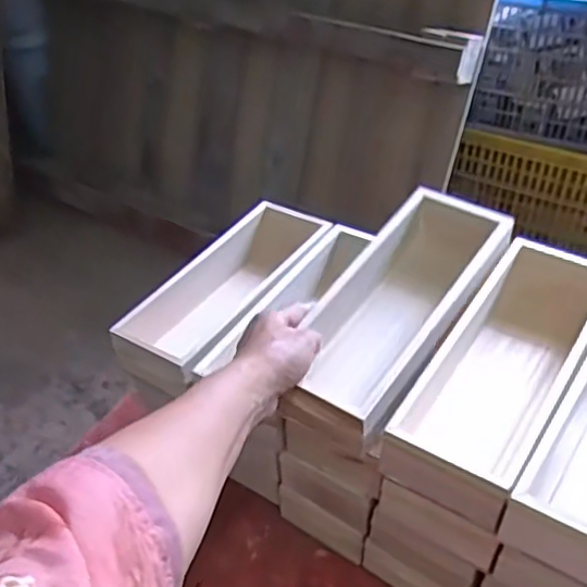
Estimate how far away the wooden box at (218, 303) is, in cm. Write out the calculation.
Edges: (284, 207), (134, 376)
True size ≈ 26.5 cm
Size in the image = sqrt((284 - 134)^2 + (376 - 207)^2) = 226 px
Focal length ≈ 690 px
Depth = focal length * true size / size in the image = 690 * 26.5 / 226 = 80.9 cm
